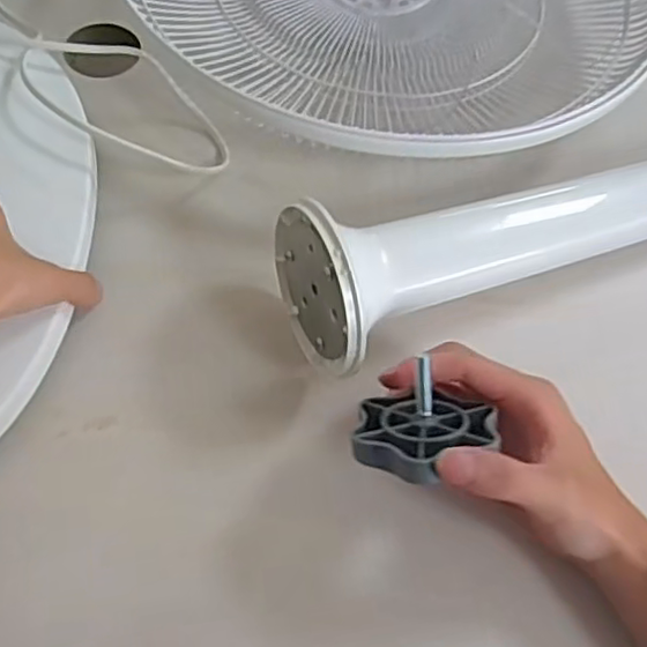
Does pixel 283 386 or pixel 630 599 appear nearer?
pixel 630 599

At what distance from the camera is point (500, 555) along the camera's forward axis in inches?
17.04

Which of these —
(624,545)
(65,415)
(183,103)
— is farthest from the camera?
(183,103)

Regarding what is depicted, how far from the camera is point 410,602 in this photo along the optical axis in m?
0.429

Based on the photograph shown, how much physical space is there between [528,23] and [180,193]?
1.012 feet

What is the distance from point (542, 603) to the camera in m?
0.423

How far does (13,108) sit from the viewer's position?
0.478 metres

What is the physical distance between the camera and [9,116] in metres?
0.475

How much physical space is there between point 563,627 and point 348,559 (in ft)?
0.390

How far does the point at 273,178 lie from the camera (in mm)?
527

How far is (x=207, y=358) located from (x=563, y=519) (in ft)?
0.738

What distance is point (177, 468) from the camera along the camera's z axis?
44.1cm

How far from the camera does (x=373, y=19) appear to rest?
57.8cm

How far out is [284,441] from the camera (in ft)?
1.490

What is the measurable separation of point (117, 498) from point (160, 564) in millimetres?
45

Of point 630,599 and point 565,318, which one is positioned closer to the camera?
point 630,599

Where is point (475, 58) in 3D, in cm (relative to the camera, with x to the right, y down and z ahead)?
(11.9, -20.9, 57.9)

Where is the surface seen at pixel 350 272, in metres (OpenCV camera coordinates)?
(0.014, -0.027, 0.388)

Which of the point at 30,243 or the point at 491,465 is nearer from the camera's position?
the point at 491,465

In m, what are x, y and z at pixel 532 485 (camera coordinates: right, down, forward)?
(0.096, 0.075, 0.356)

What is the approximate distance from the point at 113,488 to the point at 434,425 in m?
0.189

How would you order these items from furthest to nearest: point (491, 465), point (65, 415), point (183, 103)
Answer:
point (183, 103) → point (65, 415) → point (491, 465)

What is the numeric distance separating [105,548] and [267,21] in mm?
397
